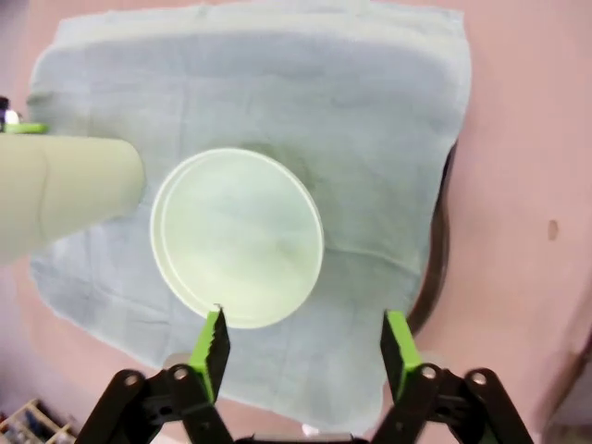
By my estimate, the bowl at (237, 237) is 247 millimetres from the camera.
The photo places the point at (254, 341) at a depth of 271 millimetres.
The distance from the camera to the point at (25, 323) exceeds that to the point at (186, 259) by 162 millimetres.
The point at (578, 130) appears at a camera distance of 178 millimetres.
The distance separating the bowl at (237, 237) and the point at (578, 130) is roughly 274 millimetres.
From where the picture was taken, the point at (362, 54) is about 188 millimetres away.
